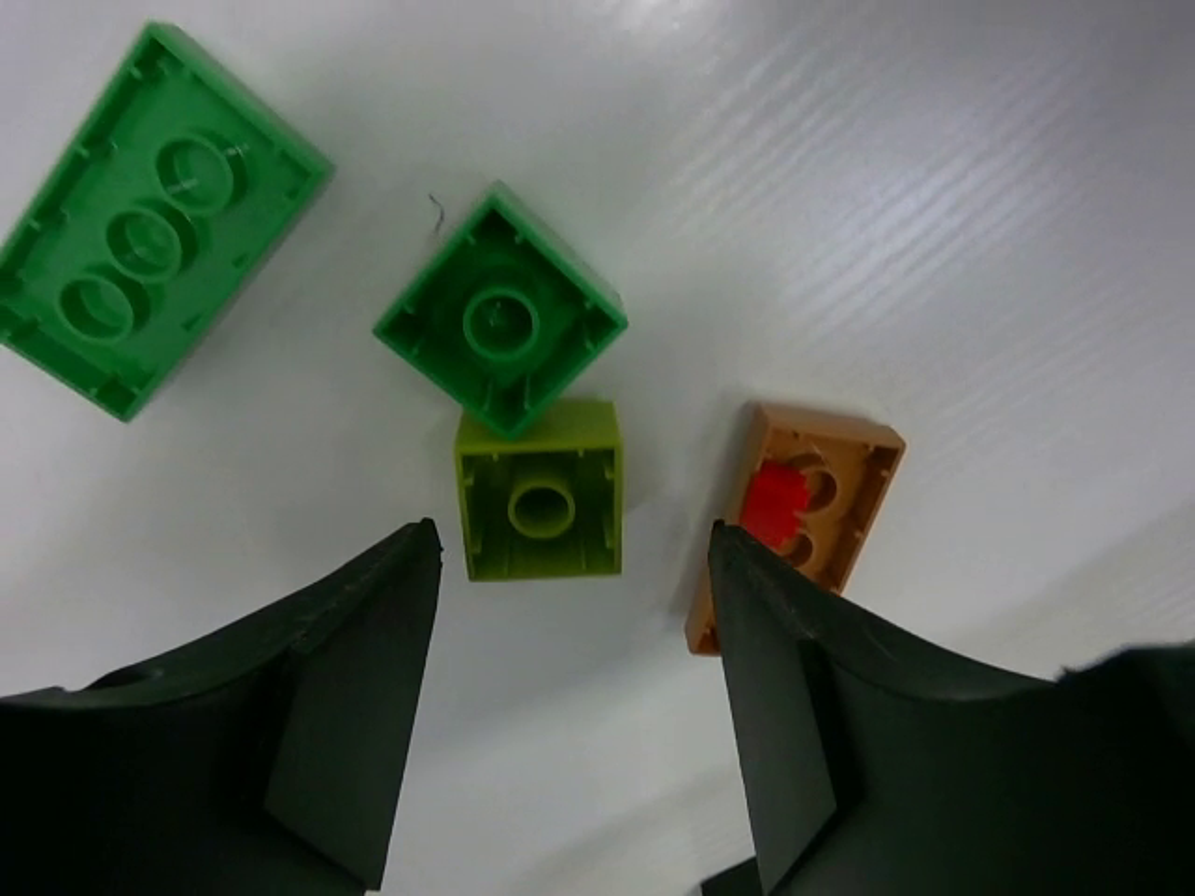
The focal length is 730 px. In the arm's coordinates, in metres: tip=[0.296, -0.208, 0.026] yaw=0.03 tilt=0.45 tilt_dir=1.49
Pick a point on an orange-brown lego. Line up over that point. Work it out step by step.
Orange-brown lego: at (848, 456)
Going straight down, the gripper lands at: (571, 537)
Offset right in the image ≈ 0.061 m
Offset up in the image ≈ 0.010 m
Image right, in the arm's axes = (cos(yaw), sin(yaw)) = (cos(0.03), sin(0.03)) = (1.000, 0.030)
Image up, in the arm's axes = (-sin(yaw), cos(yaw)) = (-0.030, 1.000)
Move = offset right · image right + offset up · image up = 0.061 · (1.000, 0.030) + 0.010 · (-0.030, 1.000) = (0.061, 0.012) m
New position = tip + move = (0.296, -0.208) + (0.061, 0.012) = (0.357, -0.196) m
Length of the move = √(0.061² + 0.012²) = 0.062 m
Lined up before moving (within 0.02 m)? 0.062 ≥ 0.02, so no
